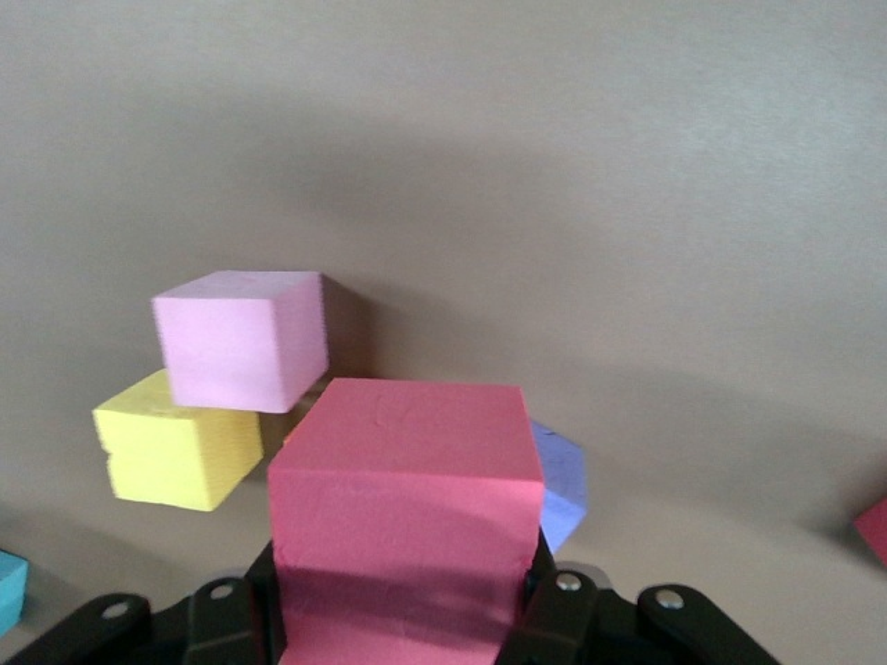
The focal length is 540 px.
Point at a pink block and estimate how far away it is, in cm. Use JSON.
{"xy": [405, 484], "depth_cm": 11.3}
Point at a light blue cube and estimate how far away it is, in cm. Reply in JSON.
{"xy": [564, 506], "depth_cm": 25.2}
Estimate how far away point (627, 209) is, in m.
0.26
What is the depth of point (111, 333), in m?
0.34
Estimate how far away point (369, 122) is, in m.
0.27
